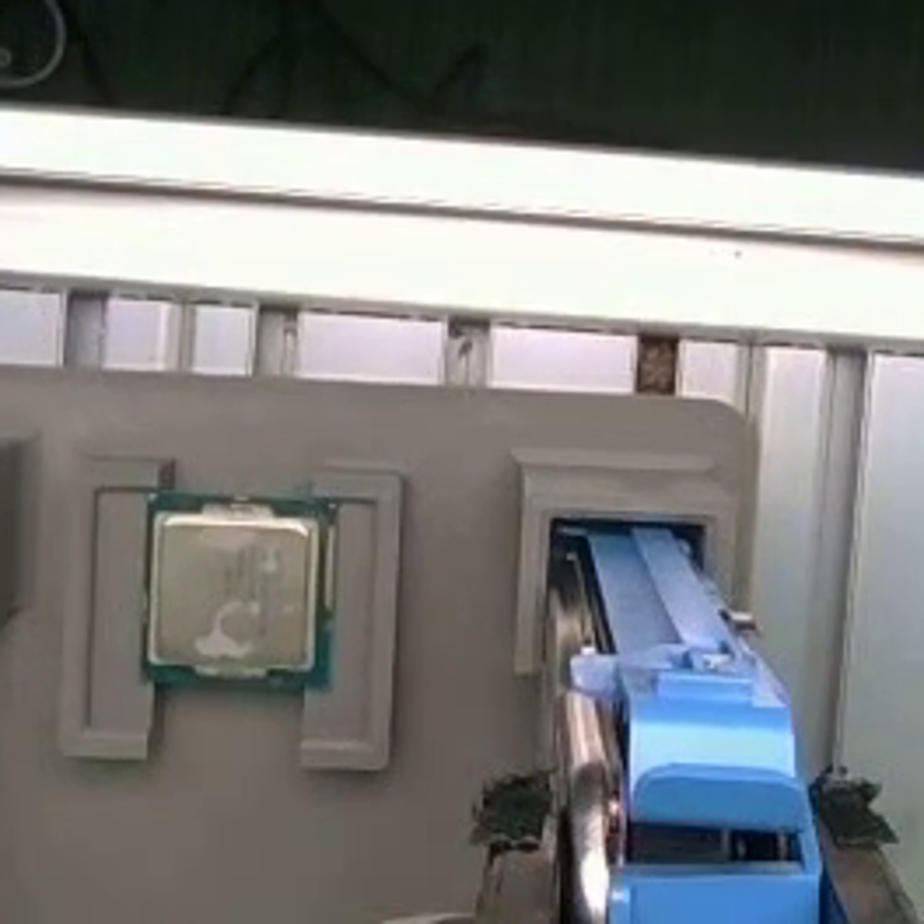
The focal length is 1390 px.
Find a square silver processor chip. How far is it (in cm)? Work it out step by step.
Position in the image: (236, 568)
Endpoints: (232, 676), (238, 504)
Size in pixels = √((238 - 232)² + (676 - 504)²) = 172 px
True size ≈ 3.4 cm
Distance from the camera = focal length · true size / size in pixels = 1390 · 3.4 / 172 = 27.5 cm
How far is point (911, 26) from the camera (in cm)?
111.8
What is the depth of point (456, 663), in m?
0.282
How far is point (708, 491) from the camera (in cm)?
27.3
